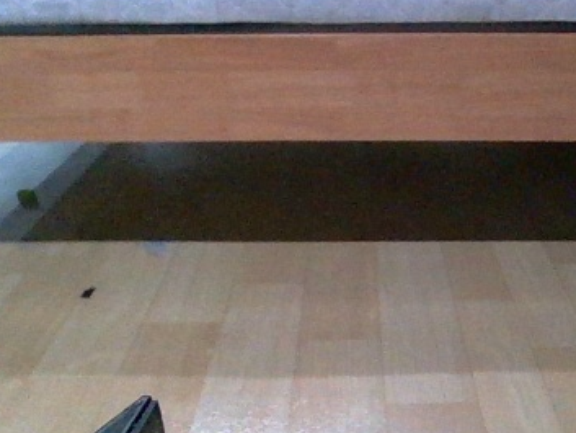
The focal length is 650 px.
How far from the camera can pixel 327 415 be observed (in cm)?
85.6

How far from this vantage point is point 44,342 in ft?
3.41

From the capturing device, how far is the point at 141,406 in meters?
0.10

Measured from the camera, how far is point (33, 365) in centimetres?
99.5

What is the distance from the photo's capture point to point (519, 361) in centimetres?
91.4
